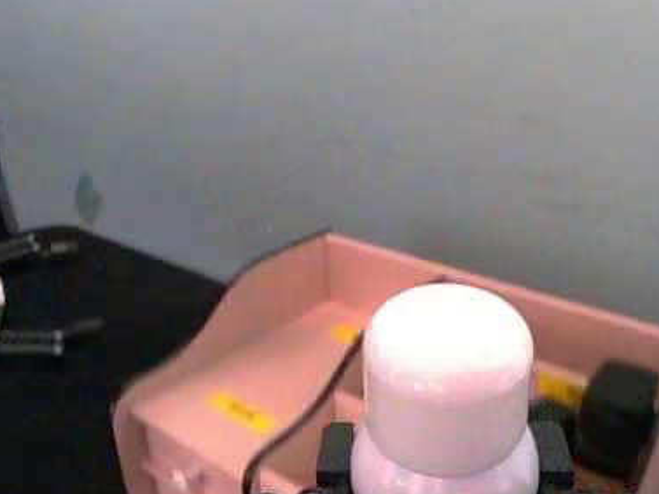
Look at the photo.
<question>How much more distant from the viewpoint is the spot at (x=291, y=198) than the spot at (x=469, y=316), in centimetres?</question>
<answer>53.3cm</answer>
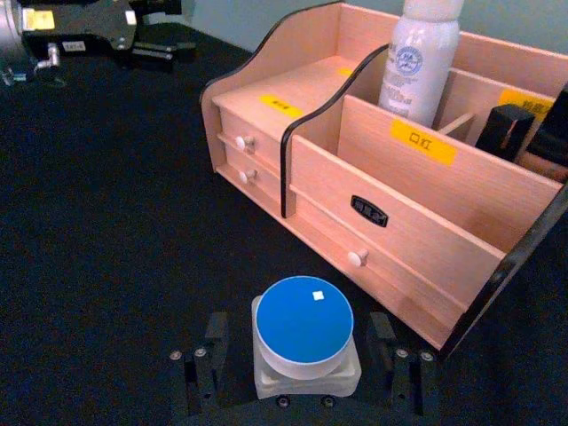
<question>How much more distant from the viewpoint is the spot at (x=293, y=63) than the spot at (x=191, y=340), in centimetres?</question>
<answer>12.9cm</answer>
